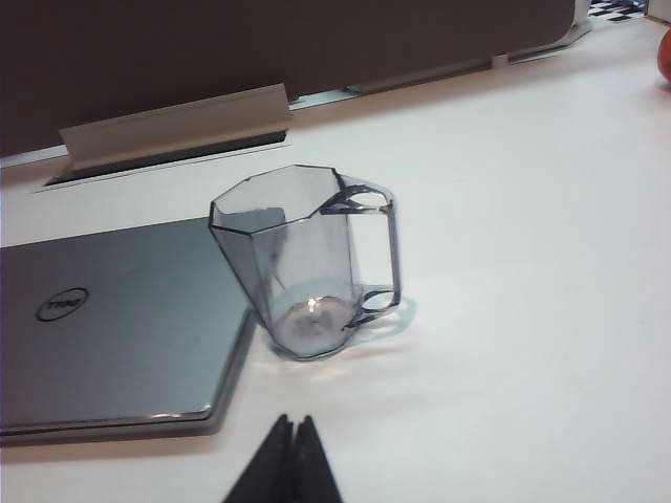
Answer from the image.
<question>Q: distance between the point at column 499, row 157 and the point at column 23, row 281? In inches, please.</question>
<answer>18.1 inches</answer>
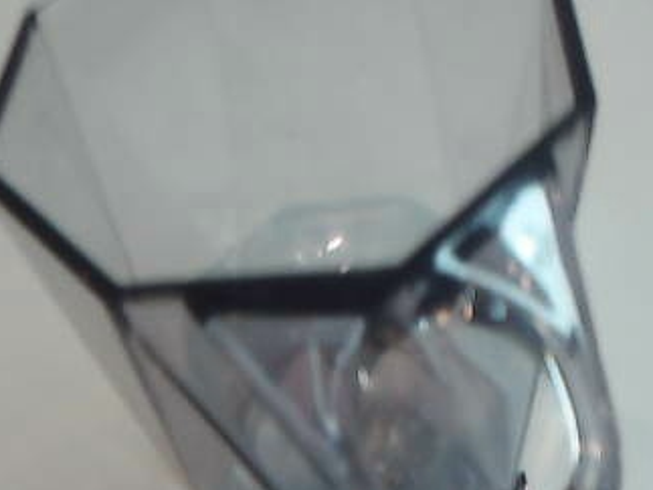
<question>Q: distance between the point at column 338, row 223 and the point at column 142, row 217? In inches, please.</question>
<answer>2.2 inches</answer>
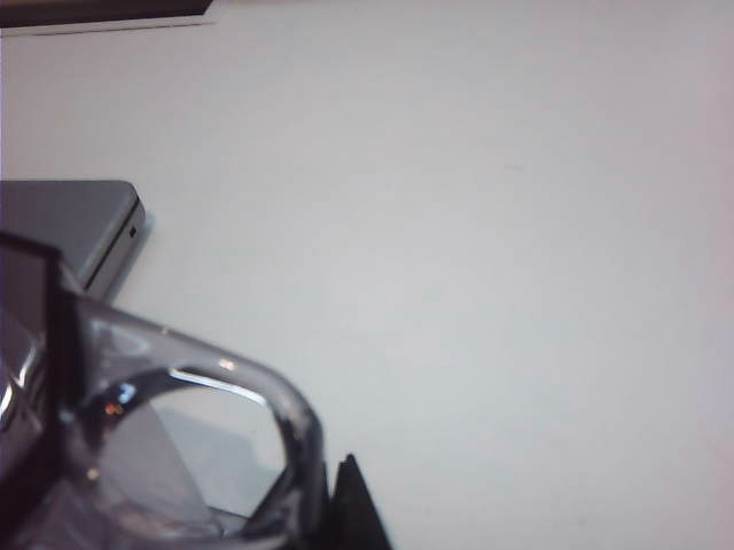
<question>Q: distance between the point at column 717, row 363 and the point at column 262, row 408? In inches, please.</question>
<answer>5.8 inches</answer>
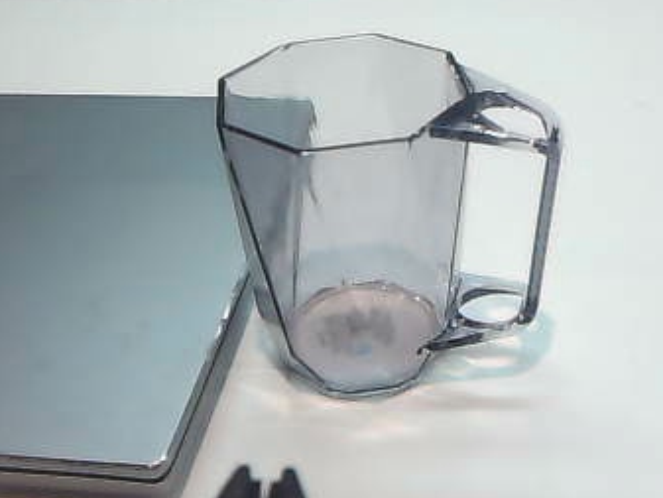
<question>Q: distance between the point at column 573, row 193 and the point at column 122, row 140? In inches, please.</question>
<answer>8.3 inches</answer>
